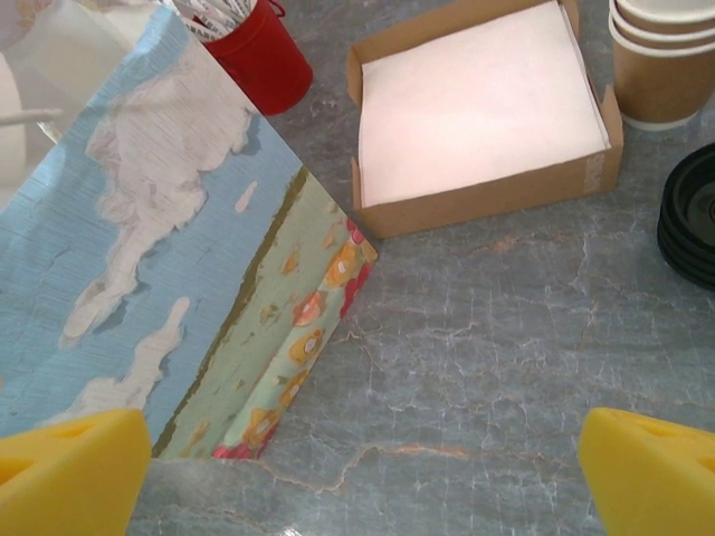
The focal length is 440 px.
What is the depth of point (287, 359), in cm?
35.1
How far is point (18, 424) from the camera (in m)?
0.194
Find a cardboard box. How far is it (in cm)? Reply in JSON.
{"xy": [587, 175], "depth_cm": 32.7}
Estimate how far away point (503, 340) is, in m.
0.334
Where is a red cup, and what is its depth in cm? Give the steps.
Location: (259, 55)
Endpoints: (241, 24), (302, 98)
Apparent size = sqrt((302 - 241)**2 + (98 - 24)**2) = 96 px
Real size ~ 11.1 cm
Depth = focal length * real size / apparent size = 440 * 11.1 / 96 = 50.9 cm
